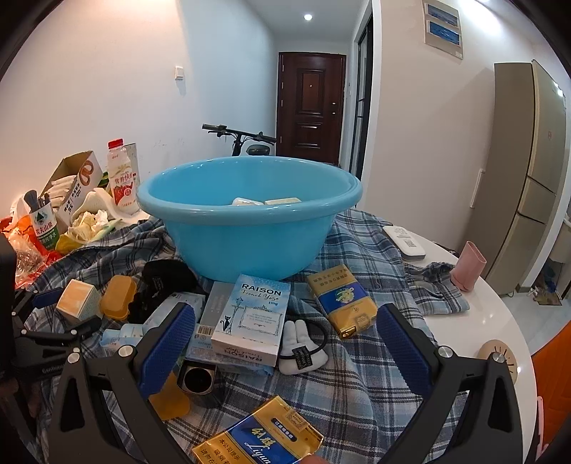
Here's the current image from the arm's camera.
* **the spot at pixel [405, 74] vs the spot at pixel [258, 83] nearer:** The spot at pixel [405, 74]
* **camera depth of the spot at pixel [121, 292]:** 21.2 centimetres
* **depth reading for the spot at pixel [115, 145]:** 35.1 centimetres
* **distance from camera to the spot at pixel [269, 124]:** 318.5 centimetres
* **viewer distance to the spot at pixel [238, 228]:** 18.4 centimetres
